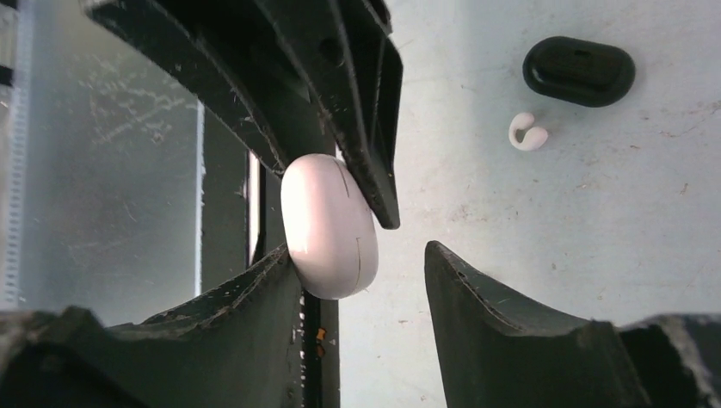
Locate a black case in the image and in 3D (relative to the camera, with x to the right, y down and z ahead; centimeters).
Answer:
[580, 71], at (14.1, -8.5, 23.4)

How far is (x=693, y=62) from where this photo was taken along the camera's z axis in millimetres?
229

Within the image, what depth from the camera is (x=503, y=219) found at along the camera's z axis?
26.8 centimetres

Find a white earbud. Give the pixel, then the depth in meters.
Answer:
(528, 132), 0.256 meters

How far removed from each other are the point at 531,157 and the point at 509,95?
0.162 ft

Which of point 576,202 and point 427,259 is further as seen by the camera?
point 576,202

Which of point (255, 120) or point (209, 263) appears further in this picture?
point (209, 263)

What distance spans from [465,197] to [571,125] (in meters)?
0.088

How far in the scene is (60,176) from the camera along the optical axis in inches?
19.29

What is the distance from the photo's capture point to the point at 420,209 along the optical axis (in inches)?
11.55

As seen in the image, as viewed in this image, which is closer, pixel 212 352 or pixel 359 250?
pixel 212 352

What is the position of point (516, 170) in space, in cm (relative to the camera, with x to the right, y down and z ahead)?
(11.3, -2.5, 26.7)

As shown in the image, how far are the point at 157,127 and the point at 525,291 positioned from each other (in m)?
0.409

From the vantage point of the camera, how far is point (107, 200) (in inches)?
17.54

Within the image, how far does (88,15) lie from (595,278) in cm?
28.8

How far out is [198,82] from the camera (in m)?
0.123

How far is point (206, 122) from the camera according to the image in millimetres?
387

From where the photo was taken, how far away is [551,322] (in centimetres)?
6.9

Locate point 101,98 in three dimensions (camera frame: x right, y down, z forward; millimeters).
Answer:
(-327, -133, 465)
